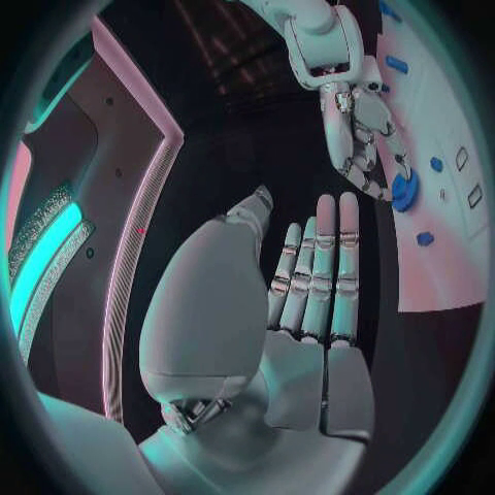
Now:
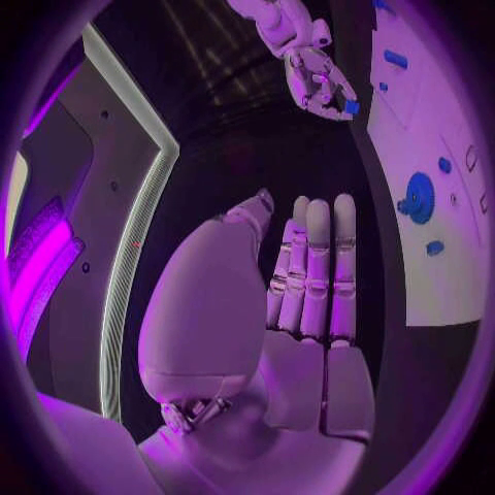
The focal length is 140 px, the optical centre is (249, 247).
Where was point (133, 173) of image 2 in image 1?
[137, 161]
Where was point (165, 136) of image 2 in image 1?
[170, 124]
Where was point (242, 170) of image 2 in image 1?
[247, 160]
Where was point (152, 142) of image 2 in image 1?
[156, 130]
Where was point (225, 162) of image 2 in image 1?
[230, 151]
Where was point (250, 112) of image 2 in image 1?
[255, 103]
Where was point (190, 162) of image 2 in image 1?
[194, 150]
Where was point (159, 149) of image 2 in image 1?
[163, 136]
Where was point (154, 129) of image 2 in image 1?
[158, 117]
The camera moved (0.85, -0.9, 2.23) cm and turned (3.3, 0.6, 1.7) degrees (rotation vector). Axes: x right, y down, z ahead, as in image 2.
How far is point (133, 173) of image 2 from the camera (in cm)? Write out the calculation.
Same point in image 1: (137, 161)
Lens distortion: too large to triangulate
Estimated depth ≈ 102.4 cm
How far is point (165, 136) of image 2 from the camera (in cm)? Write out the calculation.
Same point in image 1: (170, 124)
Lens distortion: too large to triangulate
Estimated depth ≈ 122.3 cm
